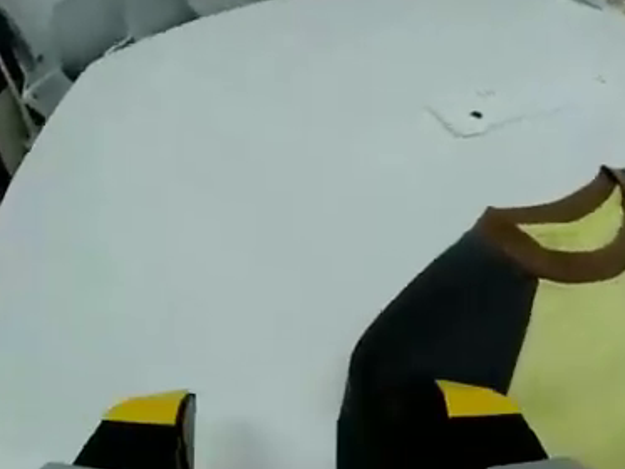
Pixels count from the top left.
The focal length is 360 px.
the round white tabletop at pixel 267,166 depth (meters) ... 0.244
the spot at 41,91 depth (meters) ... 1.326
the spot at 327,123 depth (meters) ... 0.268
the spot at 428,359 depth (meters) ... 0.131
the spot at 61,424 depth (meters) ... 0.135
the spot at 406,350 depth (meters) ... 0.135
